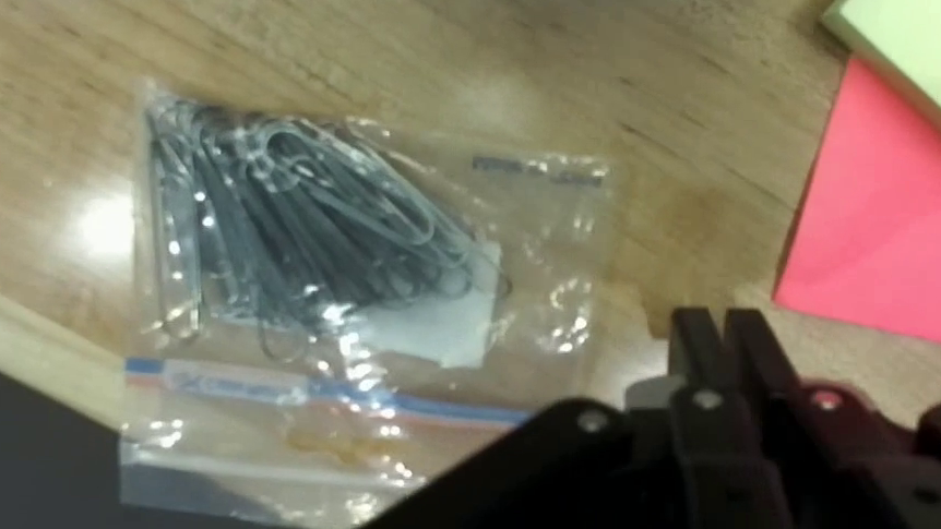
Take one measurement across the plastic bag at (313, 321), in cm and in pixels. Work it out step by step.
Physical size ≈ 10.8 cm
Edges: (136, 295), (589, 364)
Size in the image = √((589 − 136)² + (364 − 295)²) = 458 px
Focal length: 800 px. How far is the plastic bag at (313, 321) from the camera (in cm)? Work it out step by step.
Depth = focal length × physical size ÷ size in the image = 800 × 10.8 ÷ 458 = 18.9 cm
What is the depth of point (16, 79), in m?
0.174
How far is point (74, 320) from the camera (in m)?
0.192
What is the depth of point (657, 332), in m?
0.188
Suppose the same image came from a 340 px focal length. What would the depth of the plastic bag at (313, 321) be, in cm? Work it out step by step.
Depth = focal length × physical size ÷ size in the image = 340 × 10.8 ÷ 458 = 8.0 cm
